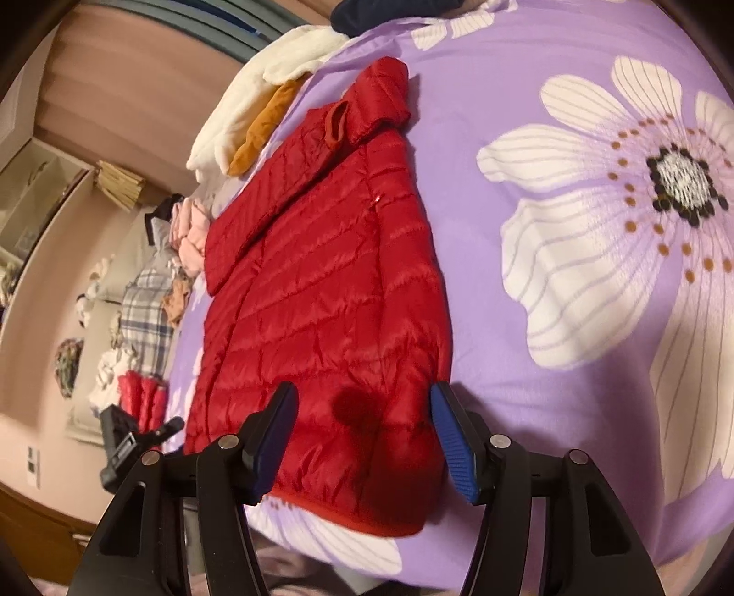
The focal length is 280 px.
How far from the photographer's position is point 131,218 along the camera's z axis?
1317 millimetres

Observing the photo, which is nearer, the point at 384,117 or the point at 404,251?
the point at 404,251

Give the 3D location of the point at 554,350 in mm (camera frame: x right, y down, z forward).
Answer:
(71, 13, 90)

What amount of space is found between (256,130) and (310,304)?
0.581 metres

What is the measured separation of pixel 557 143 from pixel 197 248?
0.922 meters

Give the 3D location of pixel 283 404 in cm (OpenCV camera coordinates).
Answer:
(-3.1, 3.3, 9.9)

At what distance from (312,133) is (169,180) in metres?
1.767

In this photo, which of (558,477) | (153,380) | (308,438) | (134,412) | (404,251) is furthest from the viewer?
(153,380)

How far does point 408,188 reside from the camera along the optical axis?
0.178 m

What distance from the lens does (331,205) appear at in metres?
0.224

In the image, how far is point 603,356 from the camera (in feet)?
0.238

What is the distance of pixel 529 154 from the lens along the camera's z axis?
12.3 cm

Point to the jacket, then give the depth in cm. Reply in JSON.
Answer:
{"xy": [320, 298], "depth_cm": 18.1}

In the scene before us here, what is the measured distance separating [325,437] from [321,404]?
1.8 cm

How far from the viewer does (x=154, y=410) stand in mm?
632

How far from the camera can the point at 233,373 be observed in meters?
0.204

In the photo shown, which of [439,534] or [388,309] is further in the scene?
[388,309]

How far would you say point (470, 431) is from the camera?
0.080m
